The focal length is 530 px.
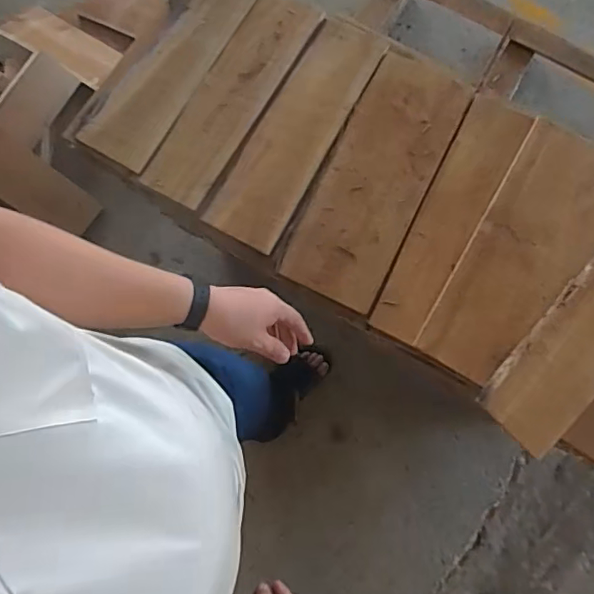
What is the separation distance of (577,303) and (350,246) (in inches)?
15.81

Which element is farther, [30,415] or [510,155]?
[510,155]

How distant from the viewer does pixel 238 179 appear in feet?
3.27

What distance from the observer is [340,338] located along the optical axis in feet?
4.68

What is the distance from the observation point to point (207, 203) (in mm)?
994

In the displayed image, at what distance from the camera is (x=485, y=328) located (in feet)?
3.02

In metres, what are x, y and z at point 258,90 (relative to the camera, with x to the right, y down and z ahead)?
(-0.078, -0.427, 1.034)

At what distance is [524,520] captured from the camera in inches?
54.20

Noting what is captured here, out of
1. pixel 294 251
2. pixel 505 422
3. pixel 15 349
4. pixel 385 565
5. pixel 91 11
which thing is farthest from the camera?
pixel 91 11

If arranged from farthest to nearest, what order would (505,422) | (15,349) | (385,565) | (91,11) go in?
1. (91,11)
2. (385,565)
3. (505,422)
4. (15,349)

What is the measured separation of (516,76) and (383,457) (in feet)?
3.67

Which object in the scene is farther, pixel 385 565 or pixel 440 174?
pixel 385 565

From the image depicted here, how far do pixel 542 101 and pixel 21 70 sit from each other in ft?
5.14

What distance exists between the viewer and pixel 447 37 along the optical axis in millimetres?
1563

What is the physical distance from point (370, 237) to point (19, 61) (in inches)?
51.35

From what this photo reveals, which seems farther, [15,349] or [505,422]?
[505,422]

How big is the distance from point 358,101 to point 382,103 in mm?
48

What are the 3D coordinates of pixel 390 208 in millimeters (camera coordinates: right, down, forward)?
(175, -169, 971)

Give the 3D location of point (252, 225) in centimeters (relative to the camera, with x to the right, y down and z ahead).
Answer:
(-8.4, -14.0, 98.1)

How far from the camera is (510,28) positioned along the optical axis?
1.45 meters

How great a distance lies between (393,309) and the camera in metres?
0.95

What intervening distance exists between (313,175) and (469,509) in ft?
3.05

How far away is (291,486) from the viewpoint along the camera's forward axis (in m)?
1.44
